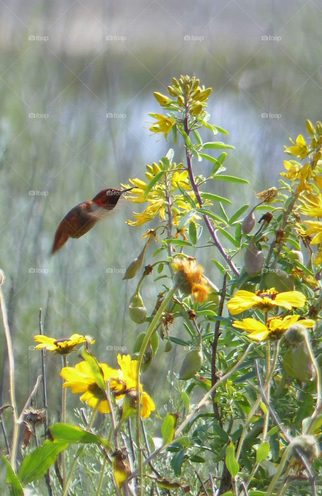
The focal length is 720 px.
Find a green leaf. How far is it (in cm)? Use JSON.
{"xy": [75, 435], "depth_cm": 48.9}
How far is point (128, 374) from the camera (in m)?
0.566
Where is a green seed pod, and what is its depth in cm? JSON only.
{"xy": [253, 260], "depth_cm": 63.2}
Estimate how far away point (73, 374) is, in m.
0.530
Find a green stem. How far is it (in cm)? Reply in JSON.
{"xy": [63, 421], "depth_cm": 54.2}
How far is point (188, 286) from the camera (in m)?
0.492
